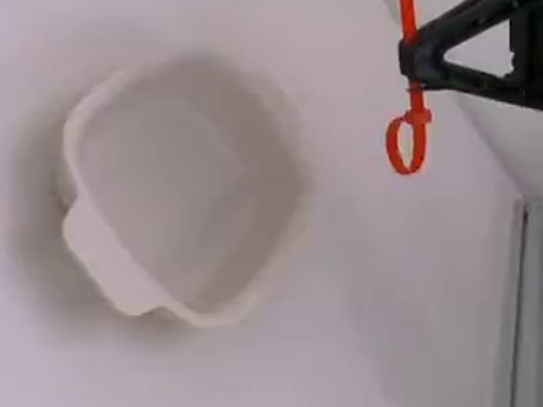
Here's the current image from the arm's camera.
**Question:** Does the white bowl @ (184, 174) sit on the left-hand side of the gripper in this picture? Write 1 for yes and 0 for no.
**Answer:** 1

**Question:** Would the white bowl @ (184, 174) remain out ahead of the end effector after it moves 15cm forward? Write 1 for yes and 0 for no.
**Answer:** 1

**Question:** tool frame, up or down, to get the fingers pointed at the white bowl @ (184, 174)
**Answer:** down

